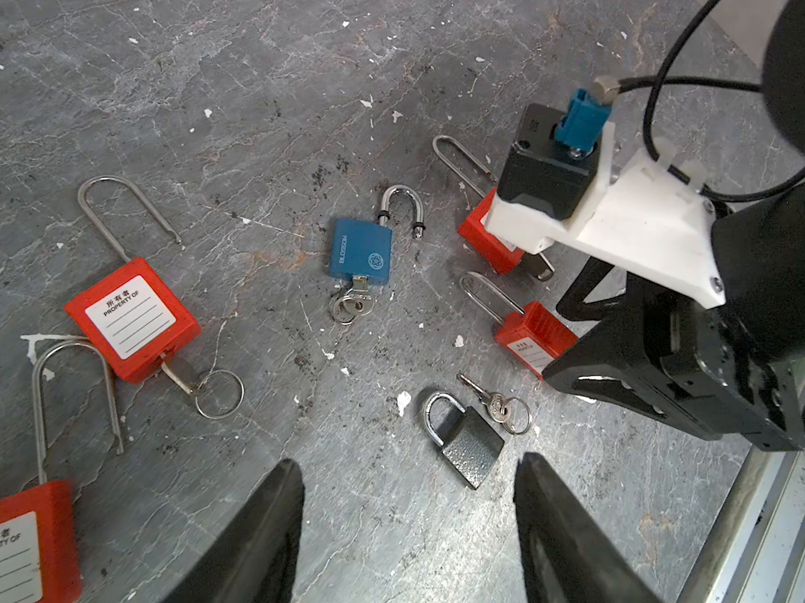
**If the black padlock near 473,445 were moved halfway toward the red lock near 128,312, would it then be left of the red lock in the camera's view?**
no

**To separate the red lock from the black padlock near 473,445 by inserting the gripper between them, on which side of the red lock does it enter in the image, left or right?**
right

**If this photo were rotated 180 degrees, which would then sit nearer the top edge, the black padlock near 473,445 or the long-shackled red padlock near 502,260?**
the black padlock

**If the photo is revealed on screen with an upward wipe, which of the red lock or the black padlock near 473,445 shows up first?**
the black padlock

